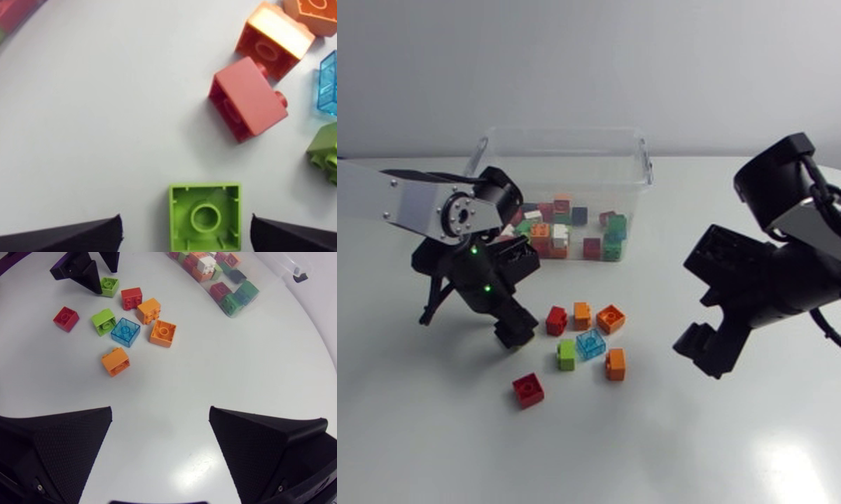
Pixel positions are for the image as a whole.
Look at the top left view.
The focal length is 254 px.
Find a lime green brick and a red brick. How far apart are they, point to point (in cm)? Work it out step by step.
Lime green brick: at (204, 217), depth: about 11.9 cm
Red brick: at (246, 98), depth: about 10.2 cm
Gap in the image plane: about 5.6 cm
Depth gap = 11.9 - 10.2 = 1.7 cm
Total distance = sqrt(gap in the image plane^2 + depth gap^2) = sqrt(5.6^2 + 1.7^2) = 5.9 cm
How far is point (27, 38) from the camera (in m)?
0.137
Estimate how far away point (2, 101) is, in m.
0.135
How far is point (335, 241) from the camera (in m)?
0.058
